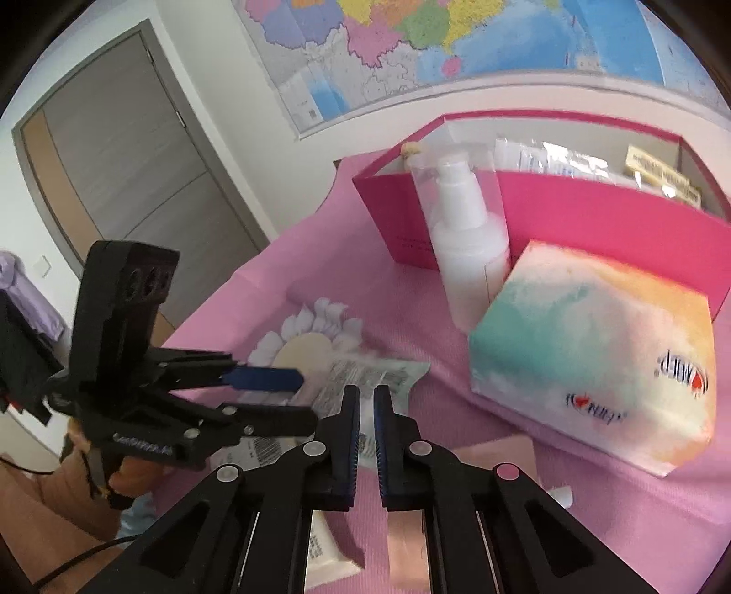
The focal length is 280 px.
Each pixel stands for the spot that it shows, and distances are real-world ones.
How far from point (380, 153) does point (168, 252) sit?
1.388ft

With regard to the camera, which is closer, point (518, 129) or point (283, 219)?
point (518, 129)

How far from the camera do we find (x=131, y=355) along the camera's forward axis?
12.4 centimetres

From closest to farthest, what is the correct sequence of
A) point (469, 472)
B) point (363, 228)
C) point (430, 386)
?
point (469, 472)
point (430, 386)
point (363, 228)

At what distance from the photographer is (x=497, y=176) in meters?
0.127

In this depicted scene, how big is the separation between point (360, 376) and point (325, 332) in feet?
0.214

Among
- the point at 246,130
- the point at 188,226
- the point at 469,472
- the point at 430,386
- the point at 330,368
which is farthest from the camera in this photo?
the point at 188,226

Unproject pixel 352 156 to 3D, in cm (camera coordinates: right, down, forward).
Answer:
(-3.1, -33.5, 50.5)

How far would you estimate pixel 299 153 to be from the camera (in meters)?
0.674

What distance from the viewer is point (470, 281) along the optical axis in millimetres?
146

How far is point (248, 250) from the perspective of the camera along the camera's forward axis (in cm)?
132.3

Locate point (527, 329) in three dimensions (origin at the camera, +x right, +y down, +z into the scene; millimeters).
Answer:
(65, 4, 102)

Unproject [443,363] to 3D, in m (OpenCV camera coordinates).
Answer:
(0.046, 0.026, 0.167)

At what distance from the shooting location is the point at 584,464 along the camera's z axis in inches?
3.62

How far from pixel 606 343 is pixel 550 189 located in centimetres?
8.3

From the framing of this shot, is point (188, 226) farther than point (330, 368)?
Yes

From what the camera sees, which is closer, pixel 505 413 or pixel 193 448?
pixel 193 448

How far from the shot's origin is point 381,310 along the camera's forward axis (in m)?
0.228

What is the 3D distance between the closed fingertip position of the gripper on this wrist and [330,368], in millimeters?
82

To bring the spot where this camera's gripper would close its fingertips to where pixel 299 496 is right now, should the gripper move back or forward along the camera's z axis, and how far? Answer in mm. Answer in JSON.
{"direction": "back", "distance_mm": 71}

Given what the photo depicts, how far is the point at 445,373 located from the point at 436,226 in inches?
3.32

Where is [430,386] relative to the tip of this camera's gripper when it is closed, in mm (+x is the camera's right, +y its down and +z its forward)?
(37, 3, 34)

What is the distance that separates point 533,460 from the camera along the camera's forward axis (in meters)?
0.104

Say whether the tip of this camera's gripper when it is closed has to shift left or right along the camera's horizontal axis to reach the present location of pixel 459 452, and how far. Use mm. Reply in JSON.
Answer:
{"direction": "right", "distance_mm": 43}

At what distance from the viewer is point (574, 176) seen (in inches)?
4.21

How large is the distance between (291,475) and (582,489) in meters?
0.128

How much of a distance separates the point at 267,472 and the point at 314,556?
8.0 cm
